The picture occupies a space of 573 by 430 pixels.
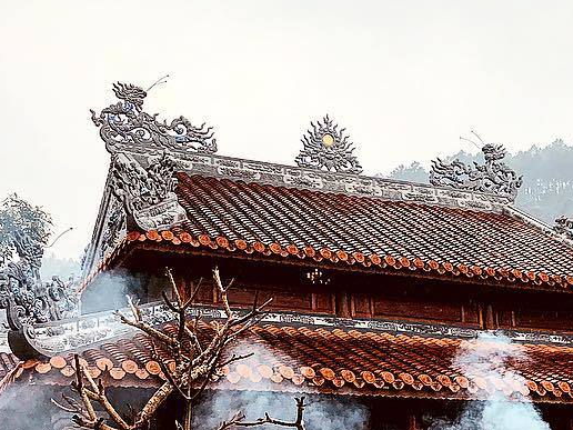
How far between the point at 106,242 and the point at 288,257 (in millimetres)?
3932

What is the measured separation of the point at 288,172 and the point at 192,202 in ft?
10.5

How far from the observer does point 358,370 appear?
11.3m

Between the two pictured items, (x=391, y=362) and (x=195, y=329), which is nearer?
(x=195, y=329)

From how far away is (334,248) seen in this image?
45.1ft

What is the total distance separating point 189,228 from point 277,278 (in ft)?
5.32

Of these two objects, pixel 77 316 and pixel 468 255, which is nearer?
pixel 77 316

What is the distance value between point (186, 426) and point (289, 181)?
9.06 meters

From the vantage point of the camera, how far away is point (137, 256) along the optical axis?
1277 cm

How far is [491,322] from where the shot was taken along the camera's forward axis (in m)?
14.7

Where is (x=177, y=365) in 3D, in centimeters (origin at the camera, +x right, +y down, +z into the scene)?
(-108, 148, 893)

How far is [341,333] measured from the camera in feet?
44.1

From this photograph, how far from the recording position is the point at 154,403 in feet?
28.6

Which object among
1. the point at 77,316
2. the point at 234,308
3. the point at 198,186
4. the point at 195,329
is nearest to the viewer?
the point at 195,329

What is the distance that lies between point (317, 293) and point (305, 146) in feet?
16.4

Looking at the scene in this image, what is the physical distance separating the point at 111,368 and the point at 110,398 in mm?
1766

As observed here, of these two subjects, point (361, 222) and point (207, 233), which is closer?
point (207, 233)

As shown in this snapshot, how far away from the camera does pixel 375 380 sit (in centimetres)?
1110

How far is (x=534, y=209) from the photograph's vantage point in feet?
236

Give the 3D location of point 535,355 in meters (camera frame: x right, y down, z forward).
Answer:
(3.90, 2.19, 13.95)

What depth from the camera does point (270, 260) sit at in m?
13.1

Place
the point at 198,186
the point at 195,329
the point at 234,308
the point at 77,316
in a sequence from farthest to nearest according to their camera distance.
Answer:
the point at 198,186
the point at 234,308
the point at 77,316
the point at 195,329

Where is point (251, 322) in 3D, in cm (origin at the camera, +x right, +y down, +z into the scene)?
(-37, 114, 956)
